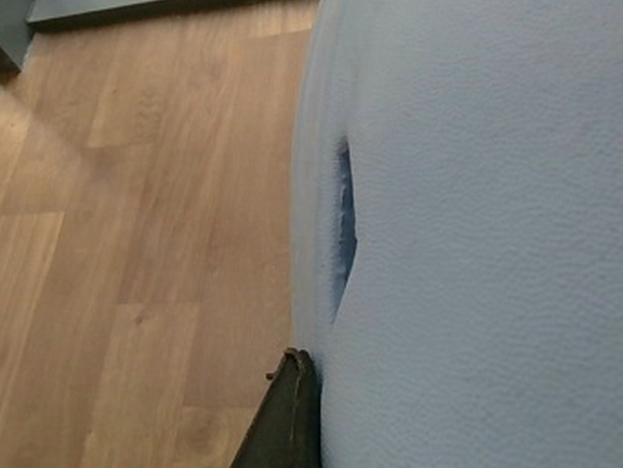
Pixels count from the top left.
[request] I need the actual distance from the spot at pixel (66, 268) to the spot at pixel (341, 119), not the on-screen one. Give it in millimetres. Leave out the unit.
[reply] 825
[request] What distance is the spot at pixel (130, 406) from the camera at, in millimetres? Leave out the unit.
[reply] 738
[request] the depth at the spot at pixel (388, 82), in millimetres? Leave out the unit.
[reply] 81
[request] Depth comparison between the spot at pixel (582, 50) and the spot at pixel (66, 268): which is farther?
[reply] spot at pixel (66, 268)
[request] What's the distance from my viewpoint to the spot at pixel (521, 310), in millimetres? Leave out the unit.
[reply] 65
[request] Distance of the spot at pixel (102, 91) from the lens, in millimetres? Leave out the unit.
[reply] 999
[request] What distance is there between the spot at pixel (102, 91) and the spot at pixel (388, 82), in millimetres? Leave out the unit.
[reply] 983
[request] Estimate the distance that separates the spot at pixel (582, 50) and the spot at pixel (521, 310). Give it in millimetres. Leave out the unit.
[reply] 25
